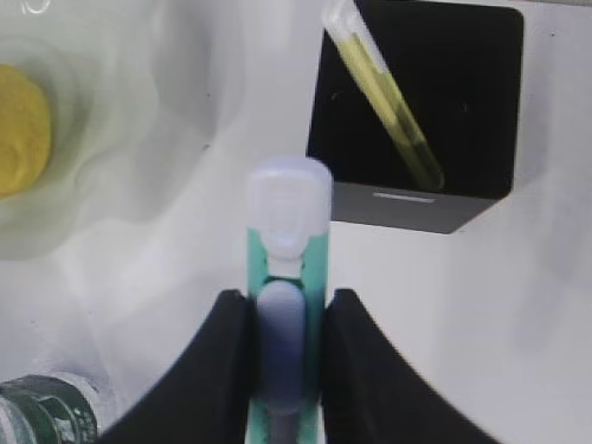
From where the picture was taken, pixel (10, 354) is about 32.2 cm away.
From where the picture was taken, pixel (44, 388) is about 26.4 cm away.
From where the picture was taken, pixel (433, 24) is about 22.9 cm away.
From where the picture was taken, pixel (336, 388) is about 9.7 cm away.
From where the picture was taken, pixel (30, 216) is about 32.2 cm away.
From where the picture was taken, pixel (282, 188) is about 10.2 cm away.
The camera sees pixel (351, 261) at a depth of 31.0 cm.
In the real scene, pixel (433, 24) and pixel (44, 388) are separated by 22.9 cm, point to point.
